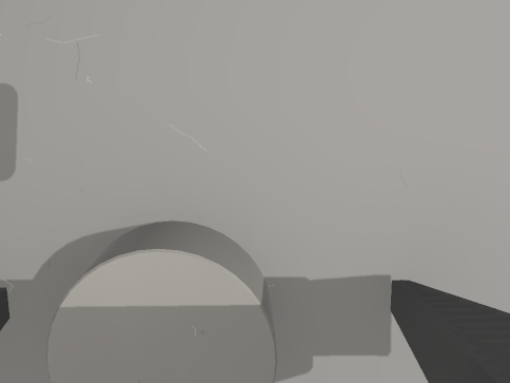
(1) How far must the end effector move forward until its tips are level with the surface at (x=45, y=94)? Use a full sentence.
Solution: The surface at (x=45, y=94) lies ahead of the gripper tips, along the gripper axis, by 0.008 m.
(2) How far forward is the surface at (x=403, y=116), measured from the fingertips along where the gripper points? Use a full sentence.
Solution: Along the tool axis, the surface at (x=403, y=116) sits beyond the tool tip by 0.006 m.
(3) In the left-right direction, how far is the cylinder from the fingers? Use a full sentence.
Solution: With respect to the gripper tips, the lateral displacement of the cylinder is 0.008 m to the left.
(4) Is the gripper to the left of the surface at (x=403, y=116) in the image?
Solution: yes
(5) Where does the surface at (x=45, y=94) lie vertically with respect to the gripper's line of approach, according to the wrist camera? Use a full sentence.
Solution: Seen from the wrist camera, the surface at (x=45, y=94) sits off the gripper axis vertically, at 0.056 m up.
(6) What's the camera's distance to the cylinder? Use a full sentence.
Solution: The cylinder has a depth from the camera of 0.098 m.
